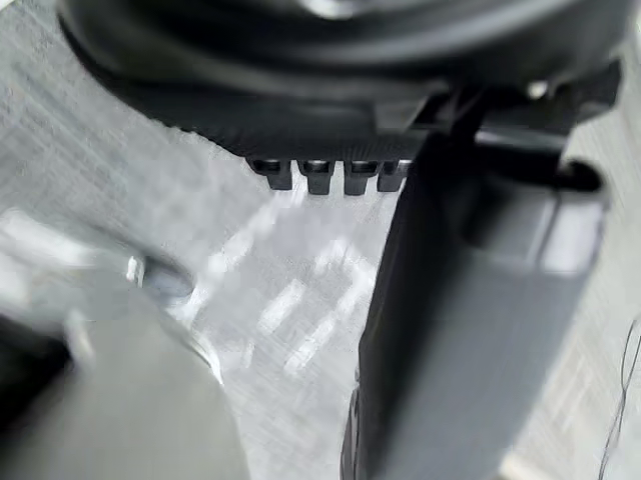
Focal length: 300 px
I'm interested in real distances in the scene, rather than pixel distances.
Distance (the spot at x=144, y=43, the spot at x=365, y=94)	3.3 centimeters
distance from the spot at x=206, y=222 to the spot at x=214, y=301	15.2 centimeters
the spot at x=214, y=301 depth value	57.6 centimeters
